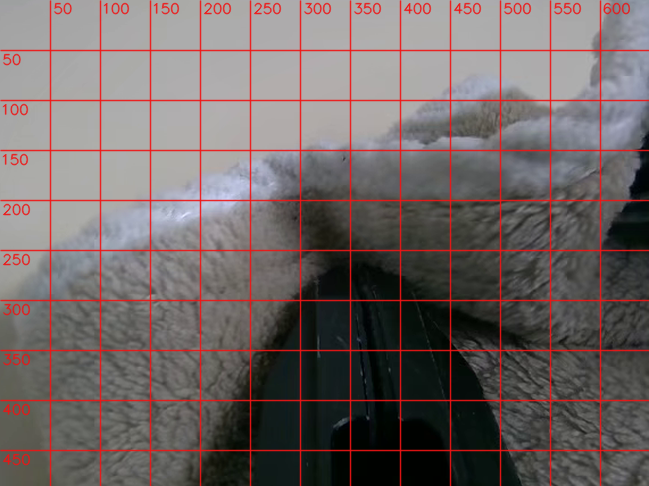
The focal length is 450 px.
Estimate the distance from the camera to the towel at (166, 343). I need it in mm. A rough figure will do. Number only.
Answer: 67
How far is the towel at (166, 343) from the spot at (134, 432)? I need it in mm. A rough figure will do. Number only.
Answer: 13
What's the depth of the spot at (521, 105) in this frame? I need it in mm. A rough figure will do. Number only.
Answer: 83
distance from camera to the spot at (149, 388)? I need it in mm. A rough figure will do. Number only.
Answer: 65
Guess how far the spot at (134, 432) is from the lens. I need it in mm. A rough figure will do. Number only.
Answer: 64
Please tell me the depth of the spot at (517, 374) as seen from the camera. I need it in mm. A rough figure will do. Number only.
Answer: 77
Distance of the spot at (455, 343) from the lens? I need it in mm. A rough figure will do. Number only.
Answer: 78
